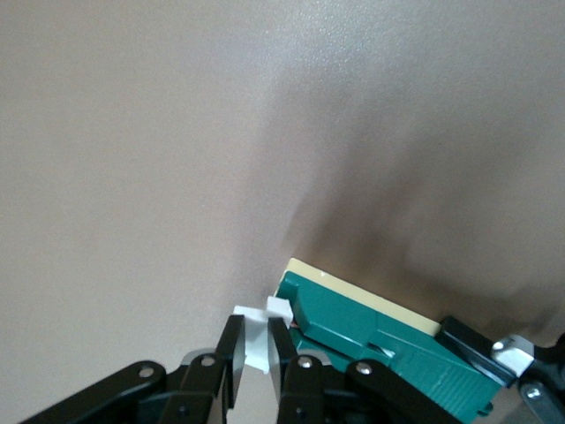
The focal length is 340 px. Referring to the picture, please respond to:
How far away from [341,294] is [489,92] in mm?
117

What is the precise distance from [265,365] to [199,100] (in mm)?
135

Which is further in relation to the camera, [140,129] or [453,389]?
[140,129]

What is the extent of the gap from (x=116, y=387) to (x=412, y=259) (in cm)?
14.3

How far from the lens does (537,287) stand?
0.170 meters

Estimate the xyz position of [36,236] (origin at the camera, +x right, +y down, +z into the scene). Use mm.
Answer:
(-167, 15, 228)

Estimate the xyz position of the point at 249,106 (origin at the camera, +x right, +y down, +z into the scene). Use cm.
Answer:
(-1.8, -5.4, 17.2)

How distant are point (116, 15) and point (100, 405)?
0.581ft

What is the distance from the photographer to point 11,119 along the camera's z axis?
20.4 cm

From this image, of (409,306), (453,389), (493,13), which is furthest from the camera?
(409,306)

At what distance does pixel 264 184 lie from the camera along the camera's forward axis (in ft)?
0.601

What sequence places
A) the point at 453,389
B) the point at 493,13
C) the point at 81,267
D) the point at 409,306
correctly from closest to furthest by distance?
1. the point at 493,13
2. the point at 453,389
3. the point at 409,306
4. the point at 81,267

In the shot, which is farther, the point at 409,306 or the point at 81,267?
the point at 81,267

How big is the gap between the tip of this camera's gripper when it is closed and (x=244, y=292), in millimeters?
47

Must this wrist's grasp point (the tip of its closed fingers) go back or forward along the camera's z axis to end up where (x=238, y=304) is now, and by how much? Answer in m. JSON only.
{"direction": "forward", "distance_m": 0.046}

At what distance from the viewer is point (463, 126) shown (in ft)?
0.509

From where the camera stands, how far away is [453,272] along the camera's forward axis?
177 mm

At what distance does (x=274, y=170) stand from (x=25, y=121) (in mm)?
155

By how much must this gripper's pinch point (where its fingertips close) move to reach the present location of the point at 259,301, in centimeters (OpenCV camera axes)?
(-0.5, -0.6, 4.3)

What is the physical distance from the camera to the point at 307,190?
0.588 ft

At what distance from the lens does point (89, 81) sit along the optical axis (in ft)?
0.612

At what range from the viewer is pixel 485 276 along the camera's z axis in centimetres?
17.4

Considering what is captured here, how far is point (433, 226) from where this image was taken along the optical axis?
17.2cm

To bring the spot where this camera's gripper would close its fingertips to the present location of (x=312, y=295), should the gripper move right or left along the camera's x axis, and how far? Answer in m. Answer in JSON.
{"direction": "right", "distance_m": 0.025}

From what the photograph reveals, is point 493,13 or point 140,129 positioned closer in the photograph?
point 493,13

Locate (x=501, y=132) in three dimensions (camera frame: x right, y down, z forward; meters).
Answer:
(0.098, -0.036, 0.153)
